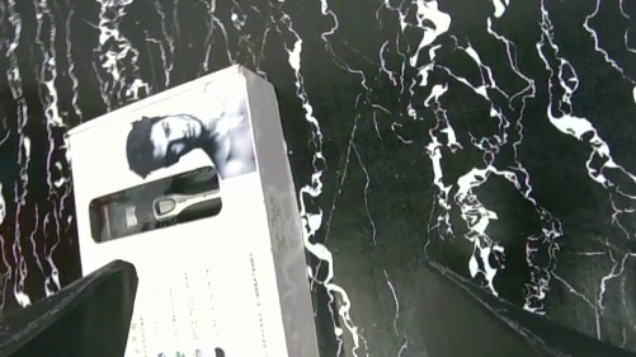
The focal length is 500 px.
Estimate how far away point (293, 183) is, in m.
0.460
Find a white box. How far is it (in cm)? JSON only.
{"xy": [222, 328], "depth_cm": 41.1}
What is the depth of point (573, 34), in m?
0.370
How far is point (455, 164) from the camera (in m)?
0.400
